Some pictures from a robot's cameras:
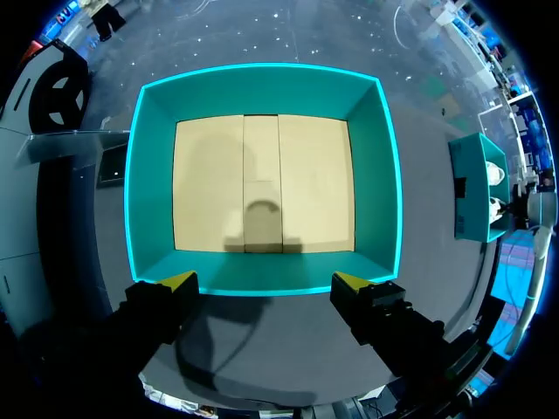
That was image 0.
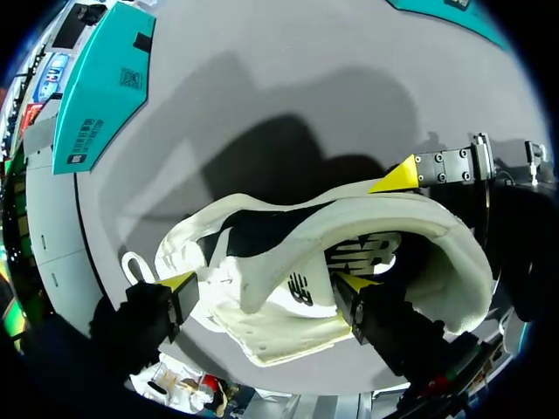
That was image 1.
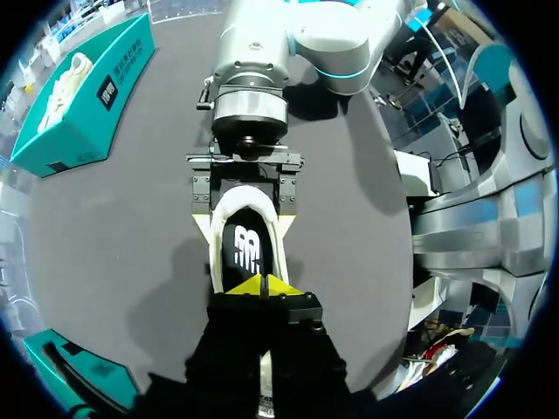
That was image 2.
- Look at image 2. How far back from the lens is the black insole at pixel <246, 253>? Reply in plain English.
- The black insole at pixel <246, 253> appears at a camera distance of 20.7 centimeters.
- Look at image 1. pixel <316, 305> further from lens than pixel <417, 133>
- no
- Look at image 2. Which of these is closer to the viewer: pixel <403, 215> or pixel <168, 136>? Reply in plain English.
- In the comparison between pixel <403, 215> and pixel <168, 136>, the closer to the camera is pixel <168, 136>.
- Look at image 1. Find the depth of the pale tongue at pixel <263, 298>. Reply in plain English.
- Measured from the camera, the pale tongue at pixel <263, 298> is 7.8 centimeters away.
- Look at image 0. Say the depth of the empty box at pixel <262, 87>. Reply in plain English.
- Relative to the camera, the empty box at pixel <262, 87> sits at a depth of 24.4 centimeters.
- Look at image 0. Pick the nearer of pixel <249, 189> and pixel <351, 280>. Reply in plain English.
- For pixel <249, 189> versus pixel <351, 280>, closer to the camera is pixel <351, 280>.
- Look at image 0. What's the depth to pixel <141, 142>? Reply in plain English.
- The estimated depth of pixel <141, 142> from the camera is 21.1 centimeters.
